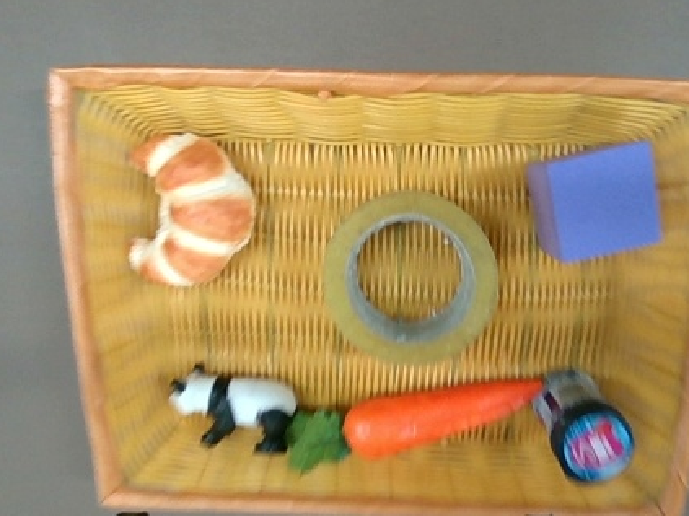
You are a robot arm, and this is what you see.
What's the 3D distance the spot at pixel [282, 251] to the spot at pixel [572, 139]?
21.1 cm.
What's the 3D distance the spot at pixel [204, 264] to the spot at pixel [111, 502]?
17.6 cm.
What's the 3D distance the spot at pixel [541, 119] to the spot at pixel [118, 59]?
28.3 cm.
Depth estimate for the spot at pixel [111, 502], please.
42.3 cm.
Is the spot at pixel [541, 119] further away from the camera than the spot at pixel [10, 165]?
Nope.
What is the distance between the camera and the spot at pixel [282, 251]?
45.3 cm.
